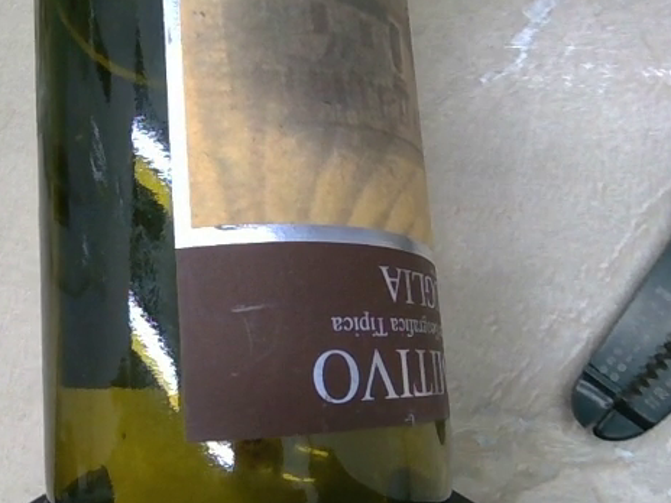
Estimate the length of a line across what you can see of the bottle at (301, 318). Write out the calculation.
Actual span ≈ 6.5 cm
Opposite edges: (45, 324), (440, 315)
Span in pixels = √((440 - 45)² + (324 - 315)²) = 395 px
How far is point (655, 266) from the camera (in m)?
0.139
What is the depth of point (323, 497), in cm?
8.8
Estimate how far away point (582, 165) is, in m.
0.148
